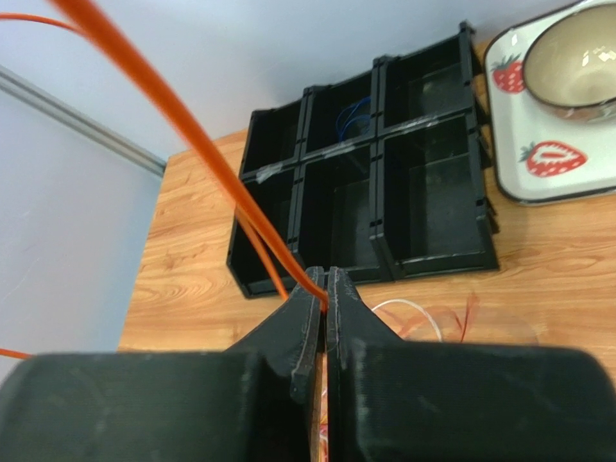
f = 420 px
Between the point at (357, 253) and the point at (272, 95), the lens is nearest to the point at (357, 253).
The point at (111, 305) appears at a camera distance of eight hundred seventy-four millimetres.
The distance between the lens and the point at (419, 308) is four hundred ninety-two millimetres.
Straight-line distance, the point at (586, 27) to the point at (541, 179): one hundred sixty-nine millimetres.
The image puts the point at (586, 27) at a depth of four hundred thirty-four millimetres.
